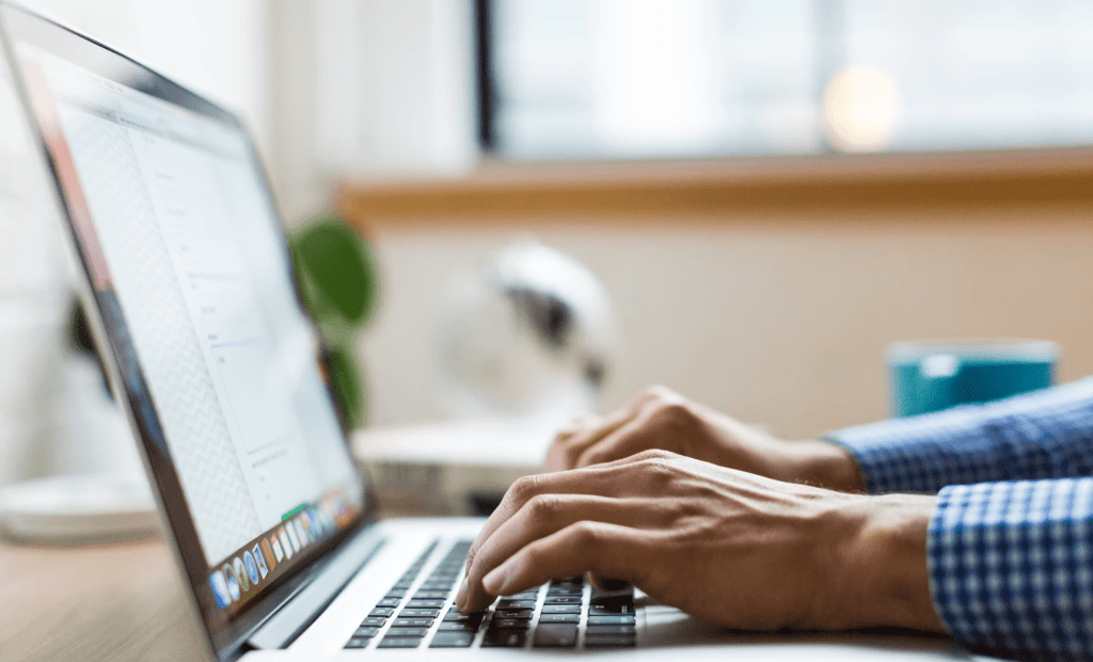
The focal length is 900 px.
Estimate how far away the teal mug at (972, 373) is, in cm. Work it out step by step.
Opposite edges: (889, 378), (1056, 374)
Real size ≈ 14.6 cm
Size in the image = √((1056 − 889)² + (378 − 374)²) = 167 px
Depth = focal length × real size ÷ size in the image = 900 × 14.6 ÷ 167 = 78.7 cm
